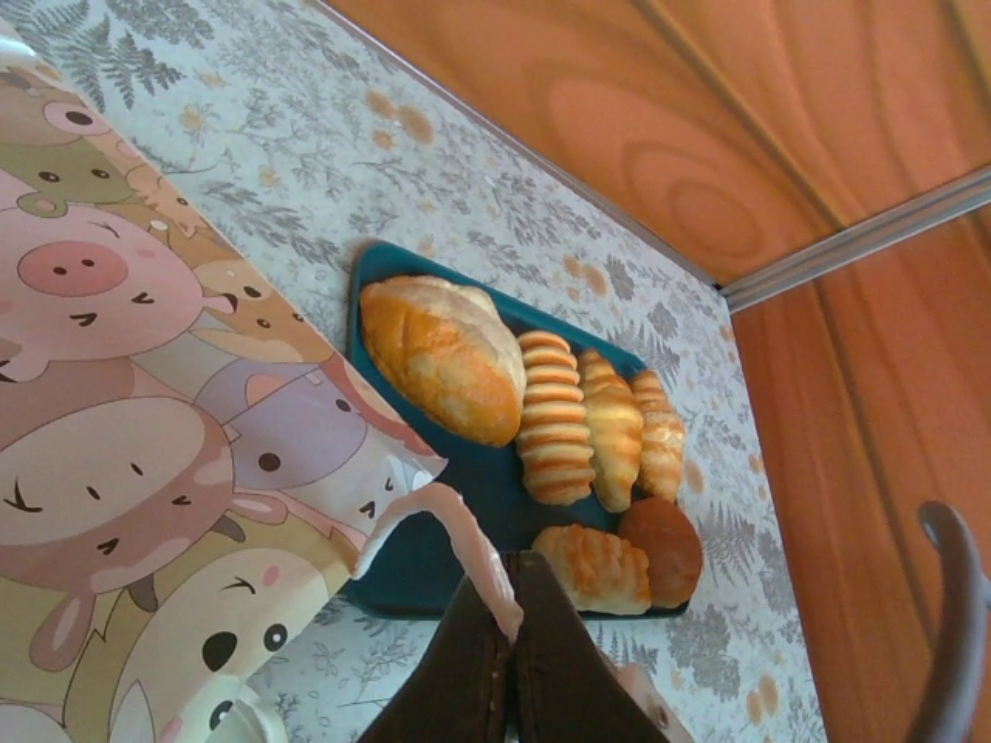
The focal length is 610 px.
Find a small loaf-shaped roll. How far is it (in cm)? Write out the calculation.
Location: (613, 417)
Edges: (606, 360), (625, 509)
Size in pixels = sqrt((625 - 606)**2 + (509 - 360)**2) = 150 px
True size ~ 13.7 cm
Depth = focal length * true size / size in pixels = 610 * 13.7 / 150 = 55.7 cm
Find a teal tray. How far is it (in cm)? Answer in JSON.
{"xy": [411, 581], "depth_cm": 38.4}
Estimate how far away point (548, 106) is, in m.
0.680
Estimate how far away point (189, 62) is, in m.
0.409
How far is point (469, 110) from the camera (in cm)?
63.8
